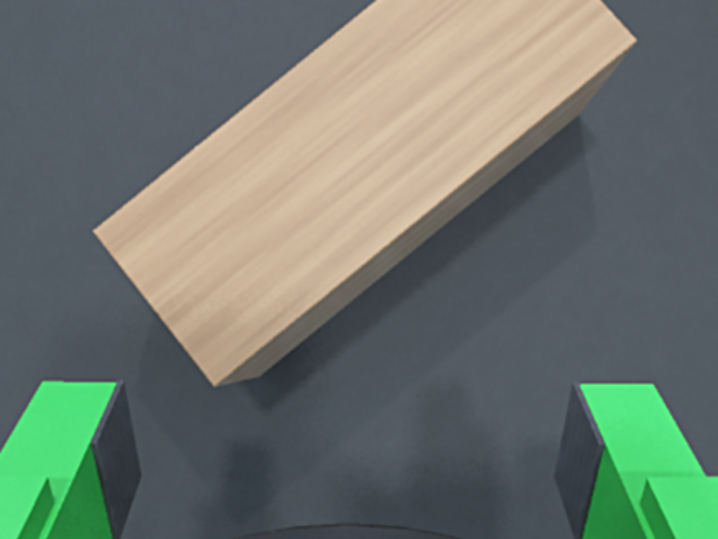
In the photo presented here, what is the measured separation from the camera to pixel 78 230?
0.269 m

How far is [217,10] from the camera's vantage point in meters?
0.275

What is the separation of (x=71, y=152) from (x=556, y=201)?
0.178m

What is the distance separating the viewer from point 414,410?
0.256 m

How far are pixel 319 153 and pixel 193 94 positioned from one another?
0.093 metres

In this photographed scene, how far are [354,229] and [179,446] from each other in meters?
0.114

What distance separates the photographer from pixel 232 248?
200 millimetres

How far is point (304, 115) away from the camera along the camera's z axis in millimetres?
202

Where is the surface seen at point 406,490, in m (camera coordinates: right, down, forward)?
(0.017, 0.077, 0.253)

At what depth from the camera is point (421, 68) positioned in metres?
0.202

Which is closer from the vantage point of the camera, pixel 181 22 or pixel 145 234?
pixel 145 234

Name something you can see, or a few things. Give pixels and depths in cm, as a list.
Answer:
- block (360, 156): 20.0 cm

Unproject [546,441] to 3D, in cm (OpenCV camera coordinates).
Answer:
(6.5, 5.9, 25.2)

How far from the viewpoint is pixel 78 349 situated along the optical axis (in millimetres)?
264

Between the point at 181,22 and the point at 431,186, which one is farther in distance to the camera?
the point at 181,22

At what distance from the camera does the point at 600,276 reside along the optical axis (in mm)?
257

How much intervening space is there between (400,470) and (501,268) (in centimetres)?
7.9
